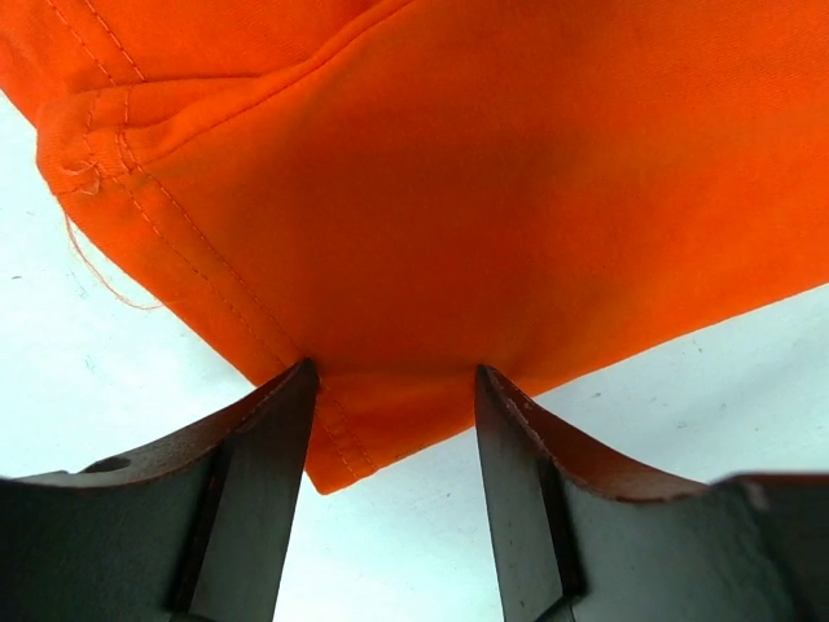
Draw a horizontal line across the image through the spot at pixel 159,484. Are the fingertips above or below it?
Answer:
Above
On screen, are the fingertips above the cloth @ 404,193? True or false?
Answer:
False
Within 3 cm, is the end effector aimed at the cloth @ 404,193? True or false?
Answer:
False
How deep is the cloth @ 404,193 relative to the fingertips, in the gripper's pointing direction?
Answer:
Approximately 0.018 m
